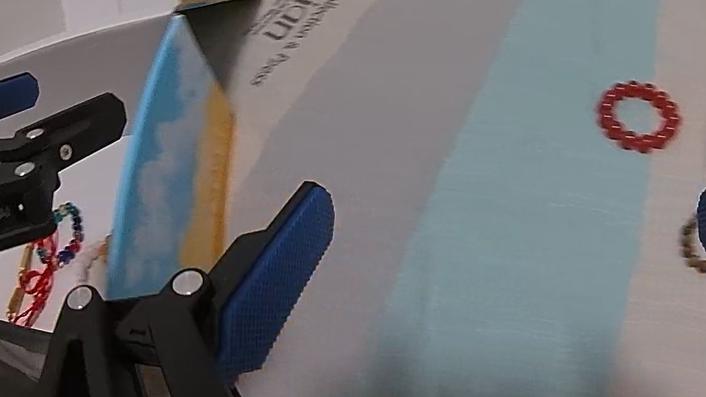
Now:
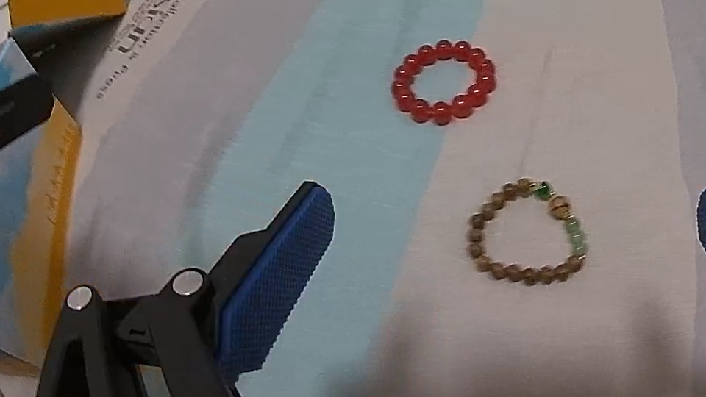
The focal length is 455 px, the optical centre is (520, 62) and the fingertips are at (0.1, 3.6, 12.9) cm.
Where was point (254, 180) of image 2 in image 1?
[478, 188]
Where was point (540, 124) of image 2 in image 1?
out of view
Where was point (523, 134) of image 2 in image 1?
out of view
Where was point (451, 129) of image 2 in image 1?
[654, 158]
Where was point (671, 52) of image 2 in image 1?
out of view
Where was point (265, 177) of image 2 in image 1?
[490, 187]
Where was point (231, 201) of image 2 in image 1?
[456, 207]
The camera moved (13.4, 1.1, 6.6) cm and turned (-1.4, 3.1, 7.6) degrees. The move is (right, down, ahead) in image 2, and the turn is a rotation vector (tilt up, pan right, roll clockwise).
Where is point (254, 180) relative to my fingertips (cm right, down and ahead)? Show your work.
Match in image 1: (478, 188)
Lens distortion: too large to triangulate
Depth by eye ≈ 24.3 cm
Right of the camera ≈ -16.8 cm
Down from the camera ≈ 7.4 cm
Offset = (right, down, depth) − fingertips = (-16.8, 7.4, 24.3) − (0.1, 3.6, 12.9) = (-16.9, 3.8, 11.4) cm
Between the fingers? no
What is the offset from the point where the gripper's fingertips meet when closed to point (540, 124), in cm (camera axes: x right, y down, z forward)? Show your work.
Match in image 1: out of view, so can't triangulate
Depth by eye ≈ 27.7 cm
Right of the camera = (x − centre x) × depth ÷ focal length = (540 − 520) × 27.7 ÷ 455 = 1.2 cm
Down from the camera = (y − centre y) × depth ÷ focal length = (124 − 62) × 27.7 ÷ 455 = 3.8 cm
Offset = (right, down, depth) − fingertips = (1.2, 3.8, 27.7) − (0.1, 3.6, 12.9) = (1.1, 0.2, 14.8) cm
Between the fingers? no
